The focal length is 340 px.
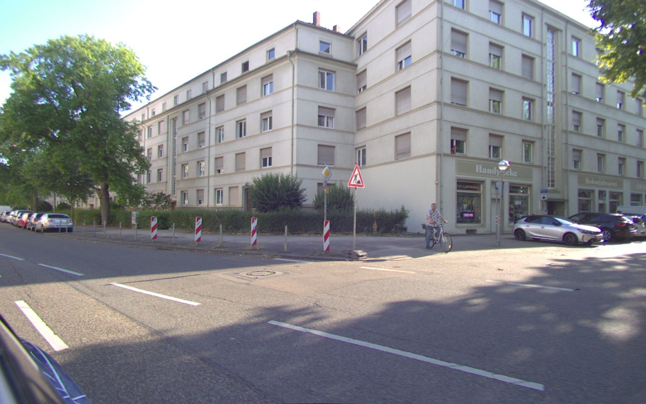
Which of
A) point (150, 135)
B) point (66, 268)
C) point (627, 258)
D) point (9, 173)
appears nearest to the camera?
point (66, 268)

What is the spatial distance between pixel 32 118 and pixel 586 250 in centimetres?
3707

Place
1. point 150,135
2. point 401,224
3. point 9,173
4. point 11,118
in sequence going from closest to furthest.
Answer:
point 401,224, point 11,118, point 150,135, point 9,173

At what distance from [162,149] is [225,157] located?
601 inches

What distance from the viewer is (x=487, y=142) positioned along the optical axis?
72.3ft

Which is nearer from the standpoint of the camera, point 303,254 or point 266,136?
point 303,254

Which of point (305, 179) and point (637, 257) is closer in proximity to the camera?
point (637, 257)

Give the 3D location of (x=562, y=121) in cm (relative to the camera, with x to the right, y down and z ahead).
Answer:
(1912, -606, 2625)

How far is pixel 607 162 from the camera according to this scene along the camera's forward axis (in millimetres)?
29149

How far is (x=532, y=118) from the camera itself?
81.1ft

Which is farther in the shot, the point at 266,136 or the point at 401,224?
the point at 266,136

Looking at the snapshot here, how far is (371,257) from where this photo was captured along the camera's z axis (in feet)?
35.9

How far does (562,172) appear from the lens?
2610 centimetres

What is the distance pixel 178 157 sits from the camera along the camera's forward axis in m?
39.4

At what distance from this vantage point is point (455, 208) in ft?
67.2

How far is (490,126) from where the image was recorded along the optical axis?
72.7 ft

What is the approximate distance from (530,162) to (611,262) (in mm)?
17596

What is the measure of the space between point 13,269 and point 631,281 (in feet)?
47.9

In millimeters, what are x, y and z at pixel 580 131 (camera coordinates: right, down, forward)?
(21632, -5567, 27617)

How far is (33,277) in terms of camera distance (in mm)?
7696

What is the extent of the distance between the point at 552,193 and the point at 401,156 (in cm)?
1253

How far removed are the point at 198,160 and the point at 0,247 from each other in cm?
2213

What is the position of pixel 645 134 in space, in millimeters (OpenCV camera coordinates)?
(31983, -6248, 32761)
